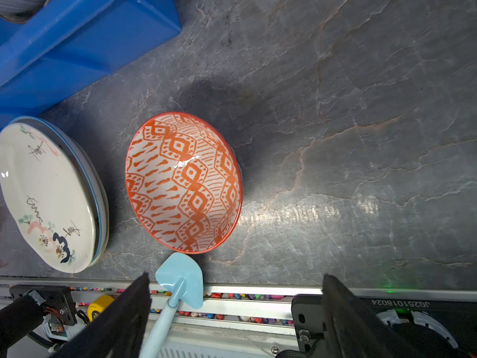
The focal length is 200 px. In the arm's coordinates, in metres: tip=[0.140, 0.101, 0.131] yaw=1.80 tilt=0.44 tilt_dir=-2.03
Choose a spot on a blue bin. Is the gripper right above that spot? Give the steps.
Blue bin: at (17, 67)
Where the gripper would land: (274, 202)
Offset right in the picture ≈ -0.198 m
Offset up in the picture ≈ 0.116 m
Picture right, in the arm's axes = (cos(yaw), sin(yaw)) = (cos(1.80), sin(1.80)) = (-0.227, 0.974)
Picture up, in the arm's axes = (-sin(yaw), cos(yaw)) = (-0.974, -0.227)
Move = offset right × picture right + offset up × picture up = -0.198 × (-0.227, 0.974) + 0.116 × (-0.974, -0.227) = (-0.068, -0.219) m
Target = tip + move = (0.140, 0.101) + (-0.068, -0.219) = (0.072, -0.118) m
Distance to move = √((-0.068)² + (-0.219)²) = 0.229 m
Lined up (within 0.02 m)? 0.229 ≥ 0.02, so no
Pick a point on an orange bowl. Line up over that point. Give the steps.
Orange bowl: at (184, 185)
Where the gripper would land: (274, 202)
Offset right in the picture ≈ -0.099 m
Offset up in the picture ≈ 0.012 m
Picture right, in the arm's axes = (cos(yaw), sin(yaw)) = (cos(1.80), sin(1.80)) = (-0.227, 0.974)
Picture up, in the arm's axes = (-sin(yaw), cos(yaw)) = (-0.974, -0.227)
Move = offset right × picture right + offset up × picture up = -0.099 × (-0.227, 0.974) + 0.012 × (-0.974, -0.227) = (0.011, -0.099) m
Target = tip + move = (0.140, 0.101) + (0.011, -0.099) = (0.151, 0.002) m
Distance to move = √(0.011² + (-0.099)²) = 0.100 m
Lined up to begin with (within 0.02 m)? 0.100 ≥ 0.02, so no
